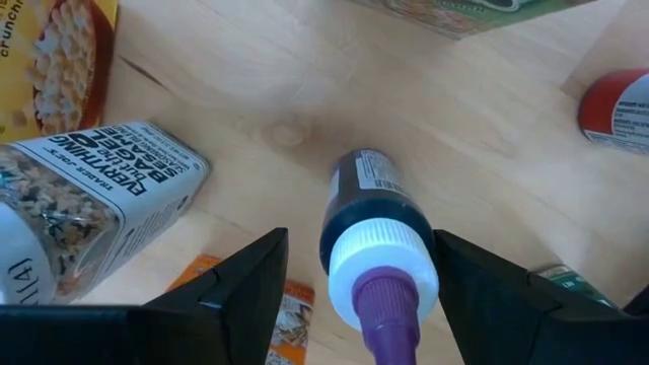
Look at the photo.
From the jaws, how far left or right is the bagel seasoning jar at (82, 203)?
A. left: 3.3 inches
B. right: 3.3 inches

A.

Work out how far the gripper fingertips are from the purple-capped bottle at (367, 238).
A. 1.3 inches
B. 5.6 inches
C. 11.8 inches
D. 2.7 inches

A.

In the image seen by the wrist camera, must the arm shift upward or downward to aim at the bagel seasoning jar at (82, 203)?
A. up
B. down

A.

depth of the bagel seasoning jar at (82, 203)
A. 1.6 inches
B. 2.5 inches
C. 1.1 inches
D. 3.8 inches

D.

